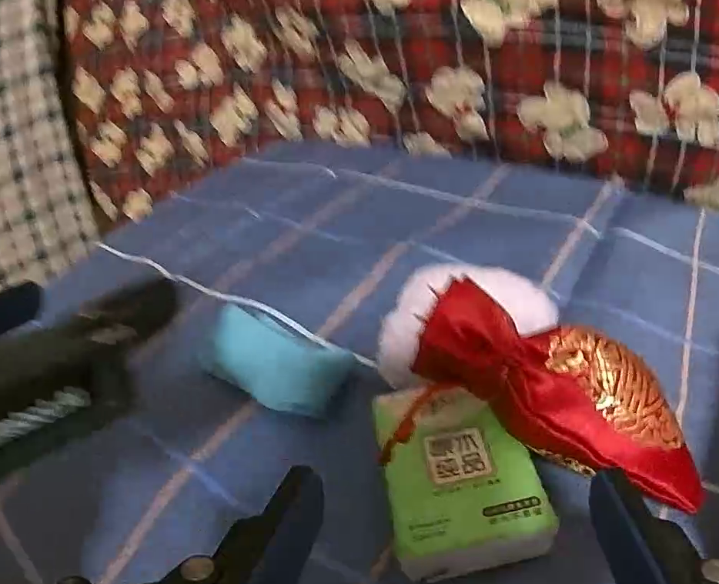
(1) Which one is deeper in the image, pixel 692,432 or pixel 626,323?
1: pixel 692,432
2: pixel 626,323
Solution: 2
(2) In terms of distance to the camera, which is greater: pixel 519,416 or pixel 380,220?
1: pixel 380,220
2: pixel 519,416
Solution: 1
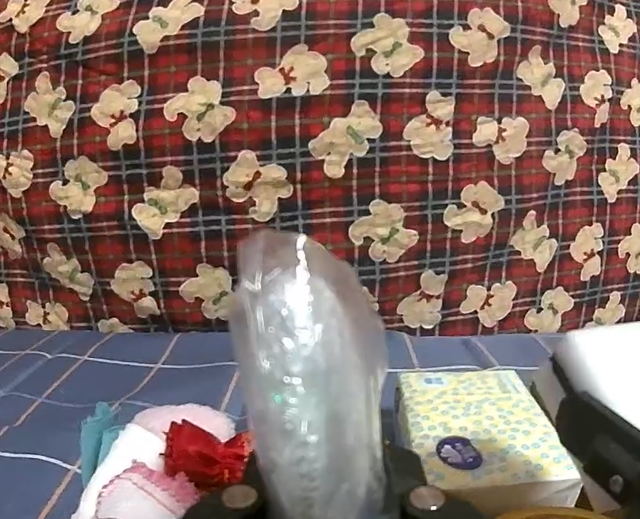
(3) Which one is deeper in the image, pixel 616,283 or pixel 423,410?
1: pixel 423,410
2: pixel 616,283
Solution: 2
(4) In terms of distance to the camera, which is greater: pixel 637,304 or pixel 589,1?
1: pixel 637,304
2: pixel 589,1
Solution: 1
